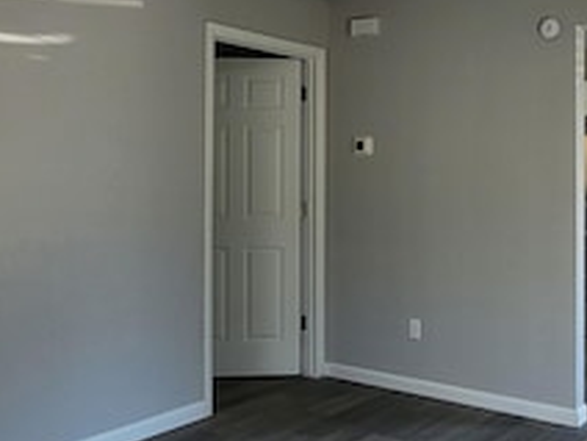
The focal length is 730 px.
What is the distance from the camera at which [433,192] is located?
4028 mm

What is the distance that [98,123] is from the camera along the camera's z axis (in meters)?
3.45

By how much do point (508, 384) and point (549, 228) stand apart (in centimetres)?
87

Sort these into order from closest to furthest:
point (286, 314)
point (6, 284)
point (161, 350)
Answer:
point (6, 284)
point (161, 350)
point (286, 314)

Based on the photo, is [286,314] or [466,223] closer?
[466,223]

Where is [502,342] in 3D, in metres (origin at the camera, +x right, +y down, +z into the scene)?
(1.12, 0.65, 3.78)

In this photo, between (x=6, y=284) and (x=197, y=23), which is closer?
(x=6, y=284)

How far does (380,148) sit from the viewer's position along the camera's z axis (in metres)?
4.26

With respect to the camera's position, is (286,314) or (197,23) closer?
(197,23)

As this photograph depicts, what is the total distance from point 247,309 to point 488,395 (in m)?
1.61

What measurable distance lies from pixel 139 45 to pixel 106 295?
115cm

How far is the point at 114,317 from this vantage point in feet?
11.8

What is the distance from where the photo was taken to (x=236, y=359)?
4.73m

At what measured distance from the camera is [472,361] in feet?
12.9

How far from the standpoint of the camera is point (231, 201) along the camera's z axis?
4721mm

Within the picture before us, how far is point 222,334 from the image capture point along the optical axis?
15.6 feet

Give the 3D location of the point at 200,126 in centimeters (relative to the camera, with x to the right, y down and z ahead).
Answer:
(-44, -49, 386)

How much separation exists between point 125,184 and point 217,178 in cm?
124

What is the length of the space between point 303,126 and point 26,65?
5.69ft

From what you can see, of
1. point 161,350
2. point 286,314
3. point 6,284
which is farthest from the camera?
point 286,314

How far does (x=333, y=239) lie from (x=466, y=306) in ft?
3.25

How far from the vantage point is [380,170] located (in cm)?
428

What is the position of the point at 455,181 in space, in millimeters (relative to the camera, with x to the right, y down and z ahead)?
(901, -213, 3922)
